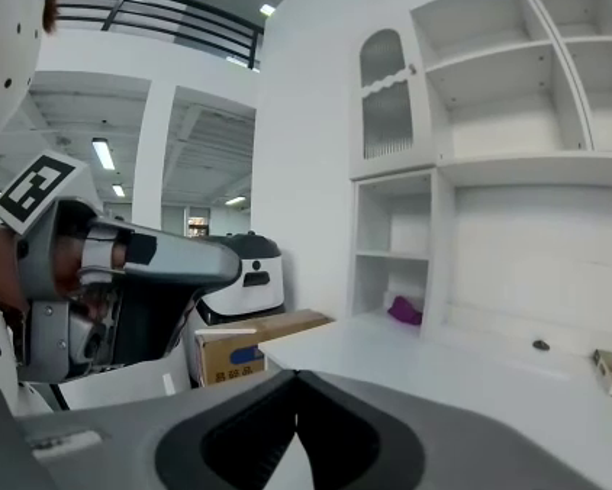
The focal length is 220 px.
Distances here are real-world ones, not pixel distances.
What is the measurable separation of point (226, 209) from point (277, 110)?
365.0 centimetres

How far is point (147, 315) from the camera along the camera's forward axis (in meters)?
0.14

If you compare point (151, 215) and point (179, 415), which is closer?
point (179, 415)

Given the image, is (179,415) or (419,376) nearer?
(179,415)

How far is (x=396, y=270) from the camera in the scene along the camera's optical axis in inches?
34.02

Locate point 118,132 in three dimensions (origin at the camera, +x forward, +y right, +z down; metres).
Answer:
(2.405, -2.676, -1.673)

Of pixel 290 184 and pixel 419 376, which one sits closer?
pixel 419 376

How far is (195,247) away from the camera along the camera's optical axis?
141 mm

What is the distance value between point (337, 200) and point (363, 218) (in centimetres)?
38.9

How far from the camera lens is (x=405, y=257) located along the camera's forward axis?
614 mm

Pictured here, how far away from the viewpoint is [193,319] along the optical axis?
1025 mm

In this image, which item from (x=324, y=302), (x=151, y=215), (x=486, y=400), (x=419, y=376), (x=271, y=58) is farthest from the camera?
(x=271, y=58)

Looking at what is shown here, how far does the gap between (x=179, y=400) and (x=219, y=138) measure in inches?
133.27

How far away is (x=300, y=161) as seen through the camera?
4.507ft

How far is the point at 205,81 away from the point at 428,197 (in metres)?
2.04

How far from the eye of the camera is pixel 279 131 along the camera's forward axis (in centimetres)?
159.1

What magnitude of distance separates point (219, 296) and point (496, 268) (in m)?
1.13

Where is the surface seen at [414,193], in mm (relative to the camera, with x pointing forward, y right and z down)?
(784, 409, -199)

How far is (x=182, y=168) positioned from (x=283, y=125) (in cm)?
304.3

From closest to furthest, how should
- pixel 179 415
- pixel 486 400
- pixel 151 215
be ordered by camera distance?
pixel 179 415, pixel 486 400, pixel 151 215

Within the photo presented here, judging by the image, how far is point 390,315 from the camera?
77.8 cm

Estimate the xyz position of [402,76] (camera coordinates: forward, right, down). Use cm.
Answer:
(58.1, 30.7, -54.2)

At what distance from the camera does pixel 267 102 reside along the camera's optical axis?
1.77m
